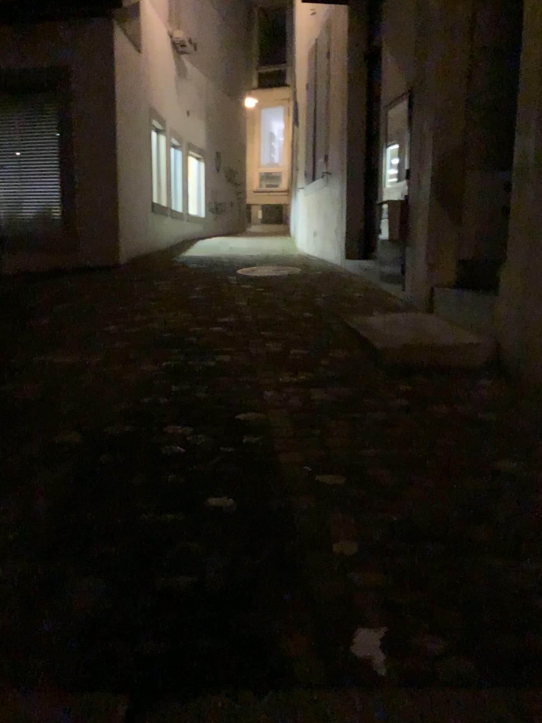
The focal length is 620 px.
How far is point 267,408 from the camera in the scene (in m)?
2.80

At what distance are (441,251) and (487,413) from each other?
203 cm

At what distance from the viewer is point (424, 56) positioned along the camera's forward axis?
14.3 feet

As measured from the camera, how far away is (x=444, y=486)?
2214mm

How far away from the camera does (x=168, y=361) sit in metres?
3.36

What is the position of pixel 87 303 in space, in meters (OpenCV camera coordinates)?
(-1.39, -0.44, 4.67)

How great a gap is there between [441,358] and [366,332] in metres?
0.68

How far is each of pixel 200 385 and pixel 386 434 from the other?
3.17ft

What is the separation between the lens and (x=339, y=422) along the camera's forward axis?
2.67 metres

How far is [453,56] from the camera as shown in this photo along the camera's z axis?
420 cm

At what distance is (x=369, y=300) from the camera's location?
16.2 feet

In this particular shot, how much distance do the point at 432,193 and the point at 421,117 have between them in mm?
556

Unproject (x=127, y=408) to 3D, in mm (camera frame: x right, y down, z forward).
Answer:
(-632, 206, 2745)

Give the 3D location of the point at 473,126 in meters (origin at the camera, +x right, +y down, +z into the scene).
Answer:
(1.39, -1.62, 4.24)

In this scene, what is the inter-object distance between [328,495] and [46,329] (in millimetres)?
2495

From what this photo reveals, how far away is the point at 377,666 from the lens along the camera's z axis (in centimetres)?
144

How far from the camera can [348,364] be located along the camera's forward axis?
11.0 feet

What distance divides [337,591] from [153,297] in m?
3.61
